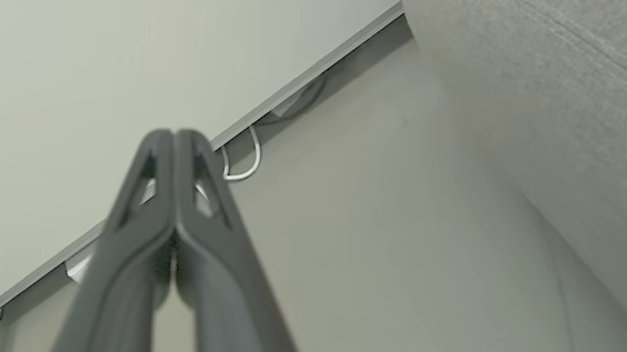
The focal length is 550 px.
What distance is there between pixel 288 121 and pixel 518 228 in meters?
0.40

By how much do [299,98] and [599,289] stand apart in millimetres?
516

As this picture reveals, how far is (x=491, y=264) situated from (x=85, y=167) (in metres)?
0.57

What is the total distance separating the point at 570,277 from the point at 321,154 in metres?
0.36

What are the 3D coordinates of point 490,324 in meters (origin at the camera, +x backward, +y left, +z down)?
(-0.579, -0.161, 0.138)

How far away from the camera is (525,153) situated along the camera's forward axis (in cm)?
36.8

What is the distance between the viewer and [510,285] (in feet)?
1.94

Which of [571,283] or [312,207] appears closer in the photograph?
[571,283]

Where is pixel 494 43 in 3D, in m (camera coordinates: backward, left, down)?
(-0.332, -0.100, -0.076)

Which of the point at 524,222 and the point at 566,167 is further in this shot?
the point at 524,222

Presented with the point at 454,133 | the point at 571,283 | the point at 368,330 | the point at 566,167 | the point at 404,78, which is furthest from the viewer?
the point at 404,78

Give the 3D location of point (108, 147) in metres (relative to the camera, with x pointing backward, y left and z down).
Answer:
(-0.796, 0.312, -0.042)

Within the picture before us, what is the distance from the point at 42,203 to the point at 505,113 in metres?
0.72

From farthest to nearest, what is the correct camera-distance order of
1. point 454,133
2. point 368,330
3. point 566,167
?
point 454,133 > point 368,330 > point 566,167

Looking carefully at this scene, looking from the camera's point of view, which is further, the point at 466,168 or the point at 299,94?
the point at 299,94

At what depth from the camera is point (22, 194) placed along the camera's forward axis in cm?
80.2

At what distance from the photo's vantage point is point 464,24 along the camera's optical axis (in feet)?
1.18

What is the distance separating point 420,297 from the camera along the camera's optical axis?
630 mm

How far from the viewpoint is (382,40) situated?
90.4cm

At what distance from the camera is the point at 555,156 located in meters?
0.32

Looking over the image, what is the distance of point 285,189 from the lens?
82.4cm

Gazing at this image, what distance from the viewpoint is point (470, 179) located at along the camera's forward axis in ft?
2.24

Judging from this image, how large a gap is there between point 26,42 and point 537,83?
2.021 ft
